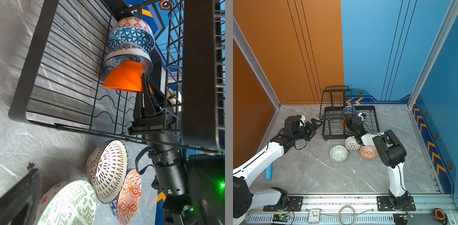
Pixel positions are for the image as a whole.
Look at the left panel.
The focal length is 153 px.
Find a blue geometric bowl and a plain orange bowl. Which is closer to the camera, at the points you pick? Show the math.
Blue geometric bowl: at (130, 38), depth ≈ 33.7 cm
Plain orange bowl: at (123, 79), depth ≈ 29.1 cm
Comparison: 29.1 < 33.7
Closer to the camera: plain orange bowl
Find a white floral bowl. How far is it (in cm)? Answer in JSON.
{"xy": [127, 57], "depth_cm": 31.9}
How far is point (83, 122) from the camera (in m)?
0.33
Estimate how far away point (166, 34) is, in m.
0.61
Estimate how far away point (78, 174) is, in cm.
31.8
